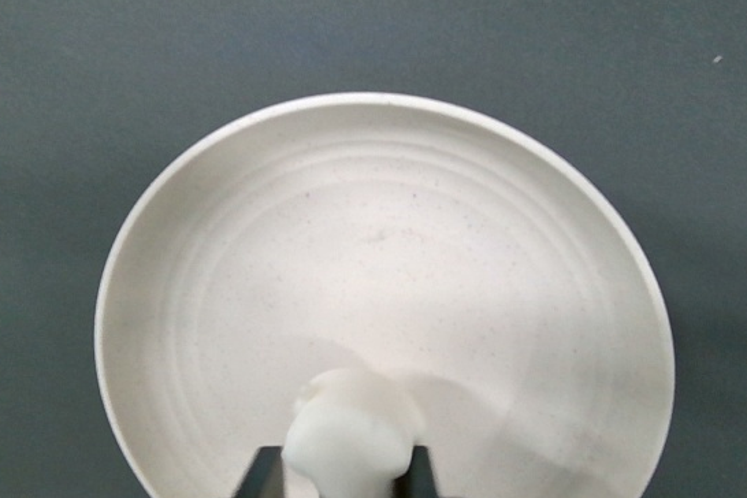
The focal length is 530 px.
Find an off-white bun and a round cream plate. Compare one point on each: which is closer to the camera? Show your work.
Off-white bun: at (346, 443), depth ~ 14.1 cm
Round cream plate: at (387, 238), depth ~ 18.9 cm
Compare the depths: 14.1 < 18.9
Closer to the camera: off-white bun
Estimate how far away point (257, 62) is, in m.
0.178
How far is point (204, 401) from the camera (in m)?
0.214
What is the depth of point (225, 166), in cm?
17.5
